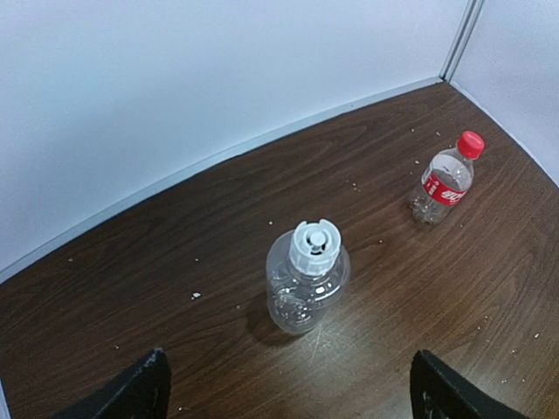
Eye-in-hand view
<question>Sorting the bottle at <307, 262> and the red cap at <470, 143> by pixel x in descending order, which comes first, the bottle at <307, 262> or the red cap at <470, 143>?</question>
<answer>The red cap.</answer>
<question>Starting at the white cap at <315, 246> and applying the offset to the red cap at <470, 143> twice, on which side of the red cap at <470, 143> do you land, right or left?</question>
<answer>Right.</answer>
<question>A laser rangefinder at the camera fires one pulse that strikes both the red cap at <470, 143> and the white cap at <315, 246>. Does the reflection off the red cap at <470, 143> come back later?</question>
<answer>Yes.</answer>
<question>Which of the white cap at <315, 246> or the red cap at <470, 143> would a wiper moving upward from the image's bottom border reach sooner?</question>
<answer>The white cap.</answer>
<question>If a depth cutoff kept only the closer of the bottle at <307, 262> and the red cap at <470, 143>, would the bottle at <307, 262> be cut out?</question>
<answer>No.</answer>
